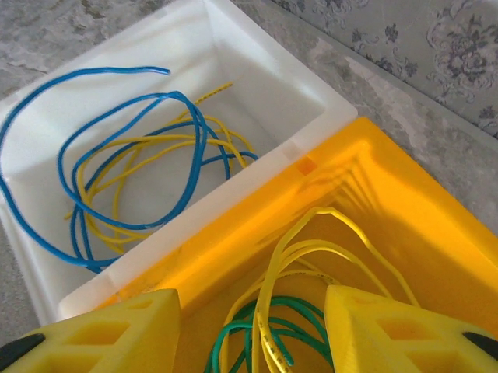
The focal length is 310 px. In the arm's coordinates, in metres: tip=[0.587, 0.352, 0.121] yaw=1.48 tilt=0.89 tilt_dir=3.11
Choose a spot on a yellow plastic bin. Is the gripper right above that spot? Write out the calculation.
Yellow plastic bin: pixel (405, 201)
Where the gripper would land: (263, 314)
Gap right in the picture ~ 0.061 m
Gap up in the picture ~ 0.039 m
Picture right, in the arm's axes = (cos(yaw), sin(yaw)) = (cos(1.48), sin(1.48)) = (0.091, 0.996)
Picture up, in the arm's axes = (-sin(yaw), cos(yaw)) = (-0.996, 0.091)
Move = gap right * picture right + gap up * picture up = 0.061 * (0.091, 0.996) + 0.039 * (-0.996, 0.091) = (-0.033, 0.064) m
Target = tip + move = (0.587, 0.352) + (-0.033, 0.064) = (0.554, 0.416) m
Distance to move = sqrt((-0.033)**2 + 0.064**2) = 0.072 m
Lined up (within 0.02 m)? 0.072 >= 0.02, so no
